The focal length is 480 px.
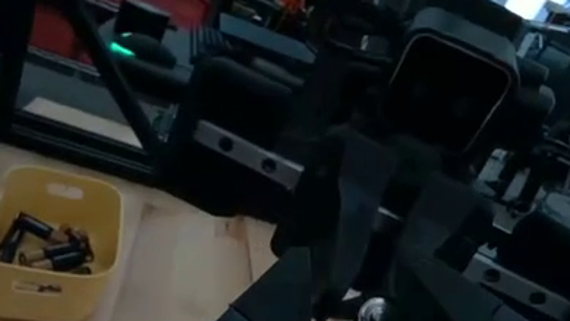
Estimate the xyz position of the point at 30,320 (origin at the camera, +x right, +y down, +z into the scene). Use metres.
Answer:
(-0.194, 0.122, 0.360)

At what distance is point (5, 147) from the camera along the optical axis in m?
0.58

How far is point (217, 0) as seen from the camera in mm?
2537

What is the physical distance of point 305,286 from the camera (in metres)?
0.08

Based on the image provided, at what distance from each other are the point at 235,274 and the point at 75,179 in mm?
196

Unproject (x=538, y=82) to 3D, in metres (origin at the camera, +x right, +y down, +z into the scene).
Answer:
(0.109, -0.033, 0.204)

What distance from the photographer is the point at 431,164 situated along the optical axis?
198 mm

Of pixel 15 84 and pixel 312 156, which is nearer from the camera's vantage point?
pixel 312 156

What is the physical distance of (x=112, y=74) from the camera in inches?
22.72

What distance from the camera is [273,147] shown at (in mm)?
205

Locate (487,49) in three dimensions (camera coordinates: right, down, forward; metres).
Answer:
(0.079, -0.044, 0.187)

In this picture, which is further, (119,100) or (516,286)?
(119,100)

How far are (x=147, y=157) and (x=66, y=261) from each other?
0.25m

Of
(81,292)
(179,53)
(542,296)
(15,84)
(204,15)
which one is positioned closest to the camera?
(542,296)

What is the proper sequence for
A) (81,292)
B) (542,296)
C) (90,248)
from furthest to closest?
(90,248)
(81,292)
(542,296)

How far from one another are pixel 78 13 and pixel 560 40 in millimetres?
5362

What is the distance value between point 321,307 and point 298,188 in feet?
0.22

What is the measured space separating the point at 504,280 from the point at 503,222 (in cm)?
2.5

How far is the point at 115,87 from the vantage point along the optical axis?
584mm

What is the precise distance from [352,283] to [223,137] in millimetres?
92

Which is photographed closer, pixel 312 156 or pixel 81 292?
pixel 312 156

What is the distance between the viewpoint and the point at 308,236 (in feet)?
0.61

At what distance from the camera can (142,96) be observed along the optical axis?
93.5 centimetres
